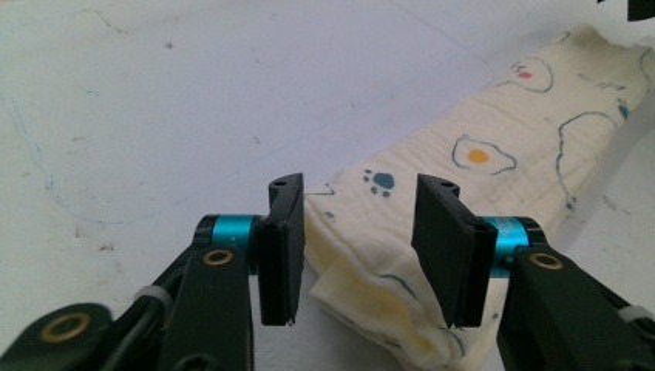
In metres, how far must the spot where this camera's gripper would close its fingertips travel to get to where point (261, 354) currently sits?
0.064

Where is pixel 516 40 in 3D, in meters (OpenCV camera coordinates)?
(0.166, -0.127, 0.292)

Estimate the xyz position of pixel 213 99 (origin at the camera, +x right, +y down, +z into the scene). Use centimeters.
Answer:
(-6.7, -5.0, 19.6)

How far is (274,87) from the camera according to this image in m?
0.210

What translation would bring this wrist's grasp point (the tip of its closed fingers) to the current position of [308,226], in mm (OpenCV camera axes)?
(-16, 6, 0)

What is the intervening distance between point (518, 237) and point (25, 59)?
26.2 cm

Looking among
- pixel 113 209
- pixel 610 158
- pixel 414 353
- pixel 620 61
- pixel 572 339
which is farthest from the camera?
pixel 620 61

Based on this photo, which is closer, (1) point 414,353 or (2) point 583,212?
(1) point 414,353

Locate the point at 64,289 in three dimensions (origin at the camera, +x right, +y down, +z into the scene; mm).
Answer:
(-99, 39, 125)

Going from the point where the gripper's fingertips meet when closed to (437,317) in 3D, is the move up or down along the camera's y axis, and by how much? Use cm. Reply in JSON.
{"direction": "down", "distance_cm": 2.8}

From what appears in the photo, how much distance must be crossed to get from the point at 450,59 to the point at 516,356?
239 millimetres

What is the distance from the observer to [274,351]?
123mm

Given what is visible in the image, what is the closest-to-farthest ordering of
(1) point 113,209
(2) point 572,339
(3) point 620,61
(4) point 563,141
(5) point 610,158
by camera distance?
(2) point 572,339, (1) point 113,209, (4) point 563,141, (5) point 610,158, (3) point 620,61

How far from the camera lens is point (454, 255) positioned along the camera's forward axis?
7.4 cm

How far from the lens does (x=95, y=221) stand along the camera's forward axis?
0.142 metres

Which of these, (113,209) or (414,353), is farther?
(113,209)

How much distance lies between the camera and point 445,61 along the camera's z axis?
0.256m

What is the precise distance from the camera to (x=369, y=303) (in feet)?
0.309

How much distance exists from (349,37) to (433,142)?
13.3cm

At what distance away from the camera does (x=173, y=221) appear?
147mm

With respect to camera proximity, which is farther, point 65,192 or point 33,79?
point 33,79

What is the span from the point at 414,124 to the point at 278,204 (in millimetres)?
149

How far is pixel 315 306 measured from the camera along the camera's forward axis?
0.440 feet

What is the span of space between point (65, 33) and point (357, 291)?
24.7cm

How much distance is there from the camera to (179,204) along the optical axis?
15.2 centimetres

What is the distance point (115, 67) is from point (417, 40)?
0.708 feet

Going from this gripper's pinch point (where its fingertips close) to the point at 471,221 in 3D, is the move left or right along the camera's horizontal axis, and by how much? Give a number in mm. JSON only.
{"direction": "right", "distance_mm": 21}
